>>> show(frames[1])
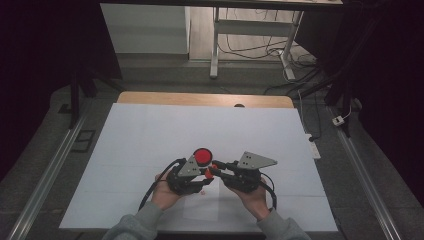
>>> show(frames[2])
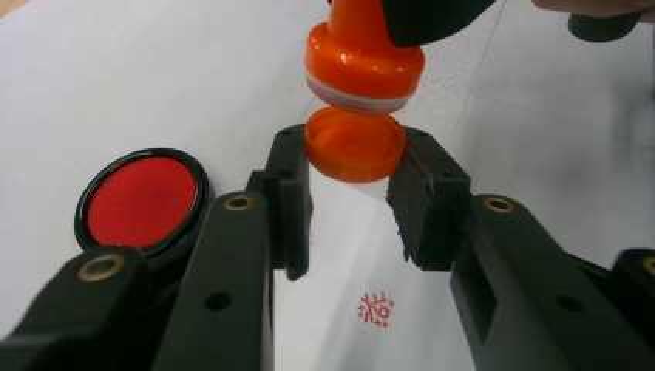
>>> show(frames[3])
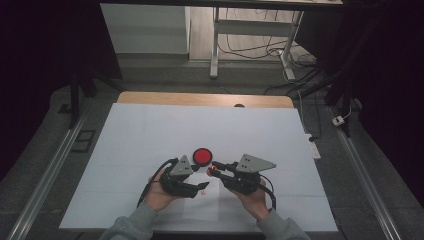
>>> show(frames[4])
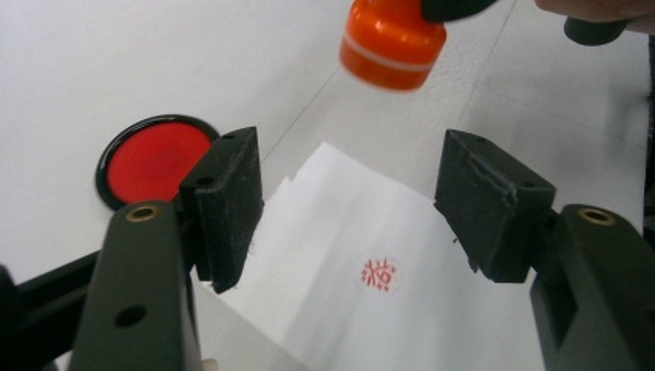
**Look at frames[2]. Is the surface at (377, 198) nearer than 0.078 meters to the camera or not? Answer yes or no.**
No

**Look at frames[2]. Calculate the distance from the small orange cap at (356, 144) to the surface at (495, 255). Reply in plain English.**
The segment joining the small orange cap at (356, 144) and the surface at (495, 255) has a length of 0.041 meters.

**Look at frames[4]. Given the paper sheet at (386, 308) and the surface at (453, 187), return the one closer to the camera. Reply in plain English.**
Between the surface at (453, 187) and the paper sheet at (386, 308), the nearer to the camera turns out to be the surface at (453, 187).

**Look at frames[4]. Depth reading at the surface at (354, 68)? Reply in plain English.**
The distance from the camera to the surface at (354, 68) is 0.086 meters.

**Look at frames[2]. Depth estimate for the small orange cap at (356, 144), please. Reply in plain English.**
The small orange cap at (356, 144) has a depth from the camera of 0.085 meters.

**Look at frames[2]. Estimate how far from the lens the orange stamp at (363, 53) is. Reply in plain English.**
Looking through the camera, the orange stamp at (363, 53) is about 0.070 meters away.

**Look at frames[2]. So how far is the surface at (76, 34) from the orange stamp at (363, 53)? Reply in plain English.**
Measured point to point, the surface at (76, 34) and the orange stamp at (363, 53) are 0.313 meters apart.

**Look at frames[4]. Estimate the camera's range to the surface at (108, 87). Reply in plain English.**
The surface at (108, 87) lies at roughly 0.230 meters from the camera.

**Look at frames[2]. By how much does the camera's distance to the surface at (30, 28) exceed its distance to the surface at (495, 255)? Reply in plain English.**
From the viewpoint, the surface at (30, 28) is farther than the surface at (495, 255) by approximately 0.221 meters.

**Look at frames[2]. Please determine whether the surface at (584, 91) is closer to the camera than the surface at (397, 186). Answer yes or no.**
No

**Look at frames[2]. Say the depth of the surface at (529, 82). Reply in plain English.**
The depth of the surface at (529, 82) is 0.228 meters.

